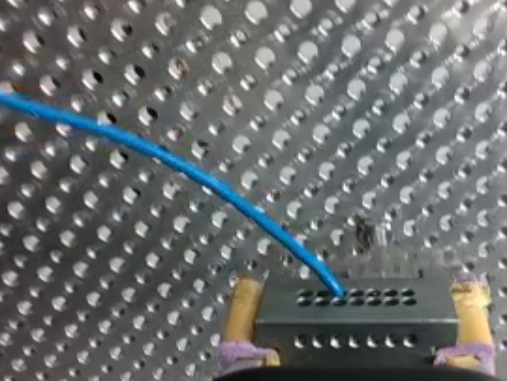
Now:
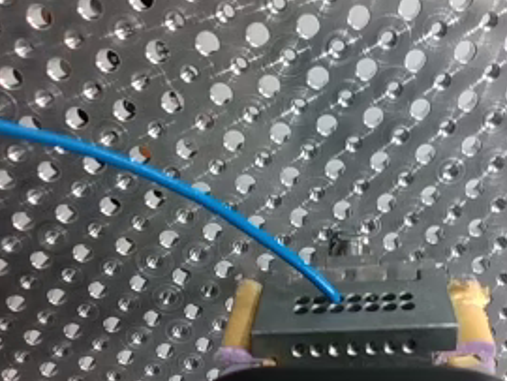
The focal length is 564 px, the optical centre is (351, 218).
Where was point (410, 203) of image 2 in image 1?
[428, 195]
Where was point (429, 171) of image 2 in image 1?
[446, 169]
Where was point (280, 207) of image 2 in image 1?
[316, 195]
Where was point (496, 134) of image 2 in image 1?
[505, 139]
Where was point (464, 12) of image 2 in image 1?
[485, 36]
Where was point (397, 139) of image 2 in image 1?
[420, 141]
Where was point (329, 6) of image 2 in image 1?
[370, 28]
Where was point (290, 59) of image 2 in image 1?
[333, 70]
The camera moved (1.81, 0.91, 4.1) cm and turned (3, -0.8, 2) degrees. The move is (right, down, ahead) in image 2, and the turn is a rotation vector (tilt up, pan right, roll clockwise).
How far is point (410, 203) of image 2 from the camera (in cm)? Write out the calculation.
In image 1: (428, 195)
Lens distortion: small
Corrected for the turn = (428, 195) rotated by (-3, 0.8, -2) degrees = (436, 222)
Shift in x = 436 - 410 = 26 px
Pixels from centre = 436 - 351 = 85 px
Depth = (focal length * move right - pixels from centre * move ahead) / shift = (564 * 1.81 - 85 * 4.1) / 26 = (1020.84 - 348.5) / 26 = 672.34 / 26 = 25.9 cm
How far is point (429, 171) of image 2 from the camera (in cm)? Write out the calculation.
In image 1: (446, 169)
Lens distortion: small
Corrected for the turn = (446, 169) rotated by (-3, 0.8, -2) degrees = (453, 195)
Shift in x = 453 - 429 = 24 px
Pixels from centre = 453 - 351 = 102 px
Depth = (focal length * move right - pixels from centre * move ahead) / shift = (564 * 1.81 - 102 * 4.1) / 24 = (1020.84 - 418.2) / 24 = 602.64 / 24 = 25.1 cm
